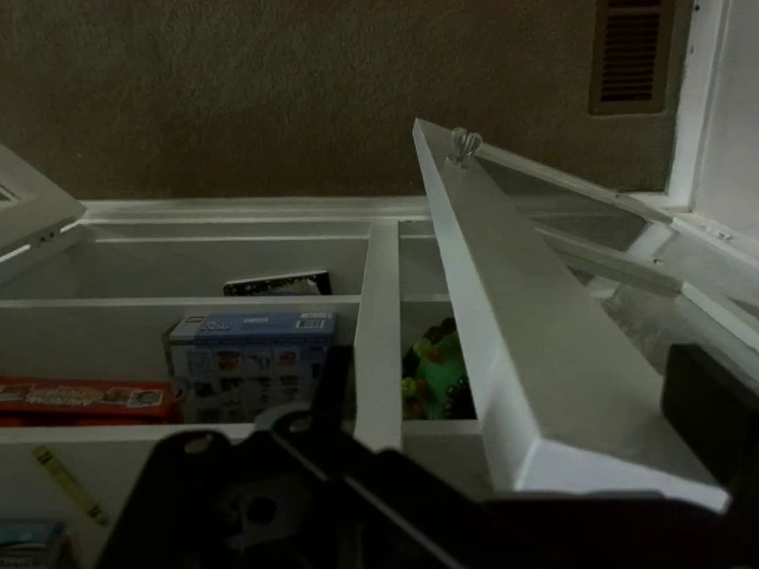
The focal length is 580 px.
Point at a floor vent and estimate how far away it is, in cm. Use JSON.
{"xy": [625, 32], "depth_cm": 99.9}
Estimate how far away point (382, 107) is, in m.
1.033
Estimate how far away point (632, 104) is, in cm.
104.1
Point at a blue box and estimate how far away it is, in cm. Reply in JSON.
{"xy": [246, 356], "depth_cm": 68.3}
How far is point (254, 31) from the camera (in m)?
0.984
